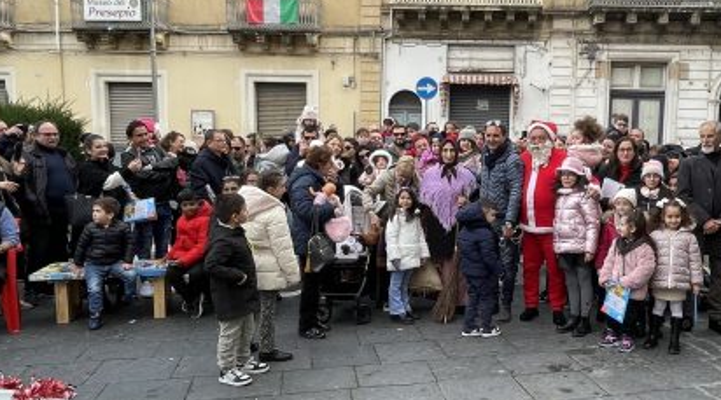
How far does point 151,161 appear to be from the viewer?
859 cm

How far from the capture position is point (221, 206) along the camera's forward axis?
5.33m

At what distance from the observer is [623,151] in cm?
660

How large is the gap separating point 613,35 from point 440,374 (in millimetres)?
15098

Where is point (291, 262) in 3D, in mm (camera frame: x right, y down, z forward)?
(-499, 485, 5530)

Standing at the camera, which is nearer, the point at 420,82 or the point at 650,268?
the point at 650,268

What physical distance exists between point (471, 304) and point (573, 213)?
1.27 m

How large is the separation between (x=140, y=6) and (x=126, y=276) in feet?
47.7

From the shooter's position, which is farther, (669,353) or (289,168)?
(289,168)

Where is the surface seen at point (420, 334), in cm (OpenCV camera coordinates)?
(58, 123, 637)

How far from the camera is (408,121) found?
62.8 feet

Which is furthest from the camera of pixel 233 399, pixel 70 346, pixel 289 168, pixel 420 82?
pixel 420 82

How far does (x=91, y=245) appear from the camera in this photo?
7.17 metres

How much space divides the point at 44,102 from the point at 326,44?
7657 millimetres

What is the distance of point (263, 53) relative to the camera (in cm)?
1992

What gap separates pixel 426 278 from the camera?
715cm

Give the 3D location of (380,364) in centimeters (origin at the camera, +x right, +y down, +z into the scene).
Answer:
(18, 130, 555)

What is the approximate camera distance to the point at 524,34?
1839cm

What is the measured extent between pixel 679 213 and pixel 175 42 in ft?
56.1

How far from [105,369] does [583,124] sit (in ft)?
15.9

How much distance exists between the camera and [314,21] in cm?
1939

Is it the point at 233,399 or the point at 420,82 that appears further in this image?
the point at 420,82

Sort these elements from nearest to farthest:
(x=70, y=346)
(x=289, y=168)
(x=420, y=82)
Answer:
(x=70, y=346) < (x=289, y=168) < (x=420, y=82)
